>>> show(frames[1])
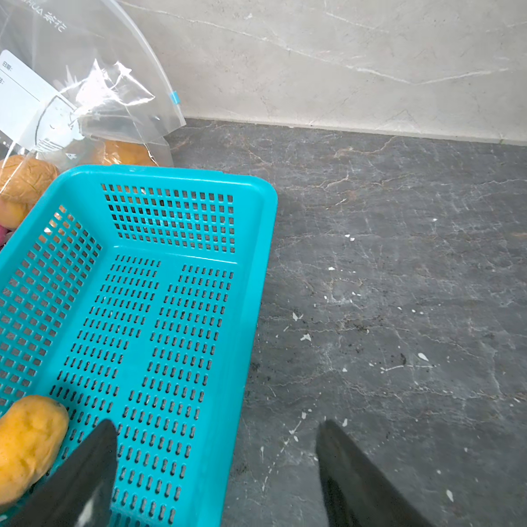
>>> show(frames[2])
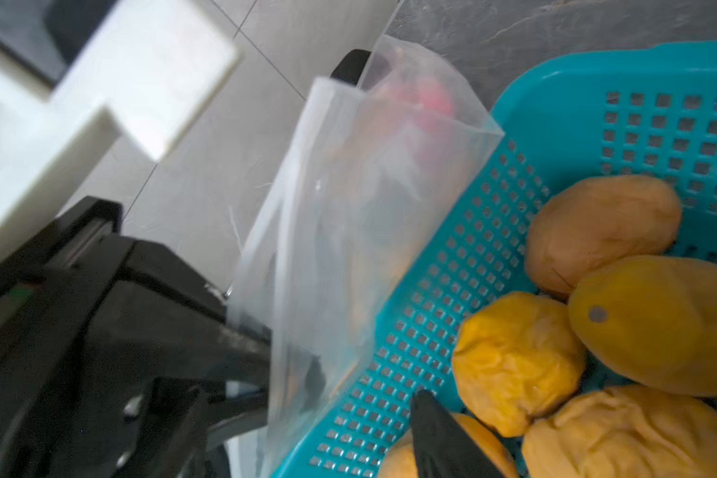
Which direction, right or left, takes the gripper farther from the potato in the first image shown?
right
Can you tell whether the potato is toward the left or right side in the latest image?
right
